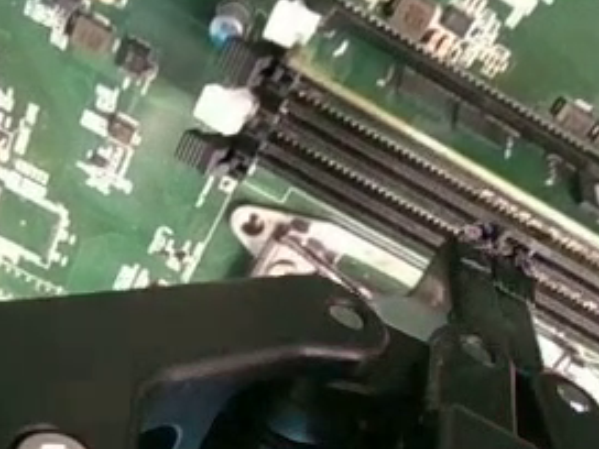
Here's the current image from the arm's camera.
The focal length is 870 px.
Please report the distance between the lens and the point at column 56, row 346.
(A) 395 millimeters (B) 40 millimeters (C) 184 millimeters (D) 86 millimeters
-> (D)
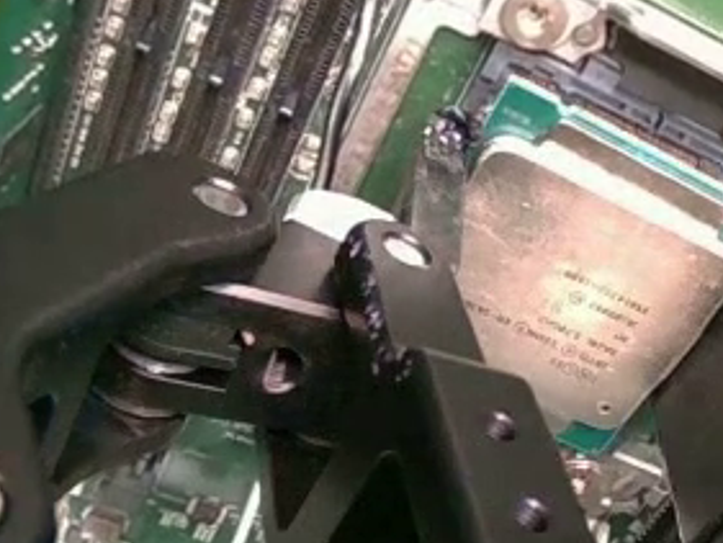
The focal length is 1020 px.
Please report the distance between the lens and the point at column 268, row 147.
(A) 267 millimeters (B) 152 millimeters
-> (B)
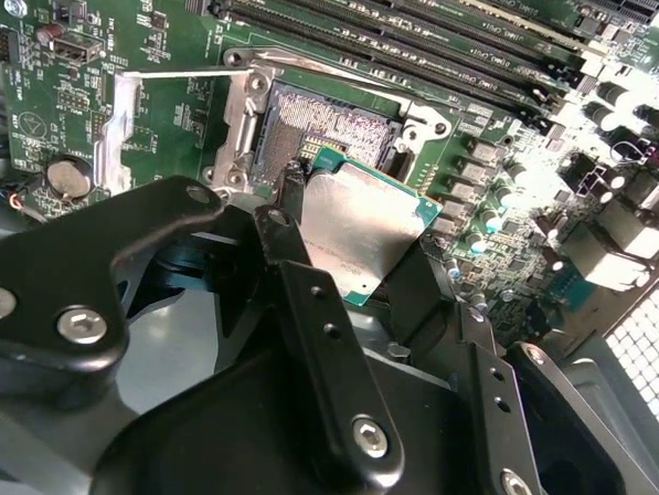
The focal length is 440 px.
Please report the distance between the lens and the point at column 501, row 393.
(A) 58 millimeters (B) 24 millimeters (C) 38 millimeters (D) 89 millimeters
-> (D)
